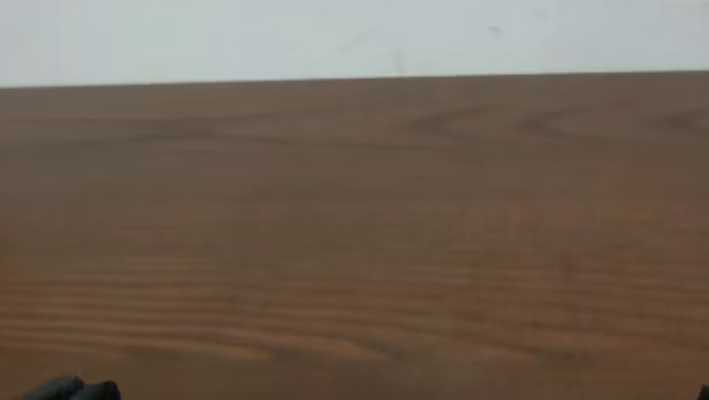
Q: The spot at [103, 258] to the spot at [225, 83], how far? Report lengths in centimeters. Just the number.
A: 26.1
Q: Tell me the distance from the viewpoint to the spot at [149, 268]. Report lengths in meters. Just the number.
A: 0.405
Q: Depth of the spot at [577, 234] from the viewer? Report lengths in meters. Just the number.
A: 0.389
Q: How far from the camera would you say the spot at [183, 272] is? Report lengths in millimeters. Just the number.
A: 397
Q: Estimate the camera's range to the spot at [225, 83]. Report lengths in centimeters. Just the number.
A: 63.0
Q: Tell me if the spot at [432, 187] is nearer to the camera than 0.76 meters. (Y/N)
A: Y
